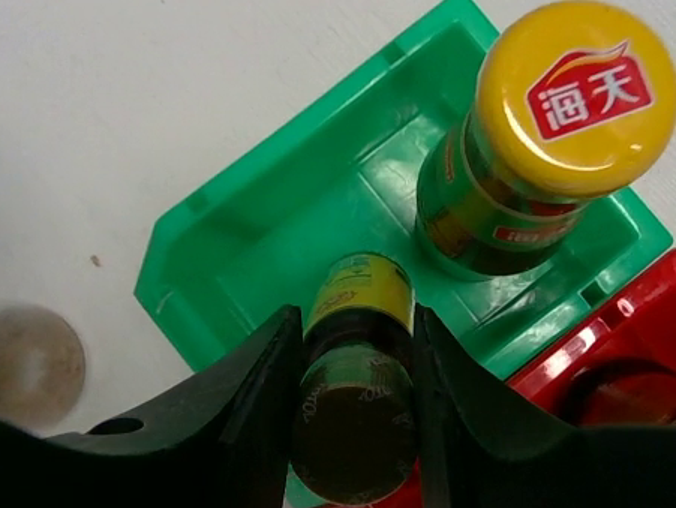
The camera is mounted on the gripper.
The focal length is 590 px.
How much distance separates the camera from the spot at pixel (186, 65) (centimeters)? Looks like 30.4 cm.
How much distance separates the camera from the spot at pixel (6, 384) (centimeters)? Looks like 29.8 cm.
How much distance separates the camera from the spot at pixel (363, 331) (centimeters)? Looks like 12.2 cm.
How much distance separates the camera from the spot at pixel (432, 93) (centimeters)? Looks like 26.2 cm.
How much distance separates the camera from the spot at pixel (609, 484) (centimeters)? Looks like 3.1 cm.
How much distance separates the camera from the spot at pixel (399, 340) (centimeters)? Looks like 11.9 cm.
